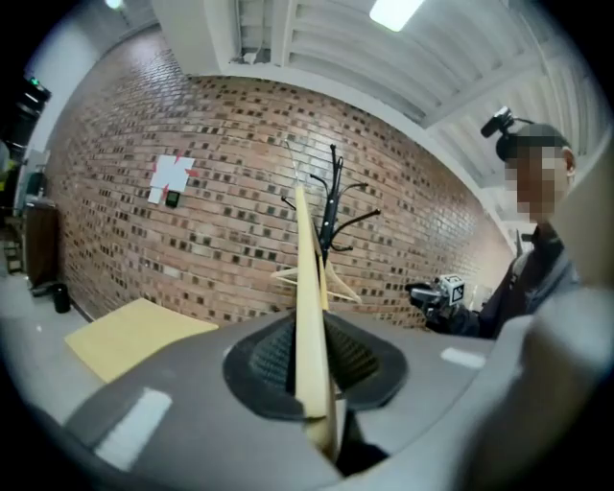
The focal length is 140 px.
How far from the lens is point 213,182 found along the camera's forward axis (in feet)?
2.34

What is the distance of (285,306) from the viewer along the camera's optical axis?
32.25 inches

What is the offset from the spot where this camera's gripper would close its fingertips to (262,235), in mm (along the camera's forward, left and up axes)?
(672, 257, 93)

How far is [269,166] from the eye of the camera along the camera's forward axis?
768 mm

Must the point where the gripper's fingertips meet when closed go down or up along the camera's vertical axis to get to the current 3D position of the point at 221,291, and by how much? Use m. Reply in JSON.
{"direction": "down", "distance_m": 0.230}

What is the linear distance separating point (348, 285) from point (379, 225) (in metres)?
0.45

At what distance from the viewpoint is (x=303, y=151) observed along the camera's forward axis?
800 mm

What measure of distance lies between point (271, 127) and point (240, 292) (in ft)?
3.39

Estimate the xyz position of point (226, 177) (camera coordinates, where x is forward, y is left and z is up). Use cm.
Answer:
(72.7, 45.9, 37.1)

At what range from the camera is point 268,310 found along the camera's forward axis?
80.1cm

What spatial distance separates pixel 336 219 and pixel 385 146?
0.73 metres

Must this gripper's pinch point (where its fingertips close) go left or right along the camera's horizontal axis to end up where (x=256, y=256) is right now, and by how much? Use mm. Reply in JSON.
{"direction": "left", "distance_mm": 290}

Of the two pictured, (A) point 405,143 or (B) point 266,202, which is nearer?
(B) point 266,202

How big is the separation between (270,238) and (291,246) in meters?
0.13

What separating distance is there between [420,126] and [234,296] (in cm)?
219.5

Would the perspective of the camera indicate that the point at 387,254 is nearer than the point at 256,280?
No

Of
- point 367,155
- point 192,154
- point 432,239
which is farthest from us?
point 432,239

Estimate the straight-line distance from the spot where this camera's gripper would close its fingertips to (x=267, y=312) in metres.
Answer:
0.82

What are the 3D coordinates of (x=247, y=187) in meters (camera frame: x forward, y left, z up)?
(0.753, 0.339, 0.311)

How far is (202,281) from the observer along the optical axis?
2.381ft

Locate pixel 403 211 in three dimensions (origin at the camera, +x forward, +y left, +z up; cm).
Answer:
(95.5, -71.9, 23.3)

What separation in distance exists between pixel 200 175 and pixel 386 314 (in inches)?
61.63

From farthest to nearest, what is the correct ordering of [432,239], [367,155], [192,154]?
[432,239] > [367,155] > [192,154]

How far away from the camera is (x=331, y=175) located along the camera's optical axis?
0.84 metres

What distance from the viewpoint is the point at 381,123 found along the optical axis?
0.90m

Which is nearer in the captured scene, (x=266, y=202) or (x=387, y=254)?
(x=266, y=202)

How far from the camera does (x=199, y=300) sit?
723 millimetres
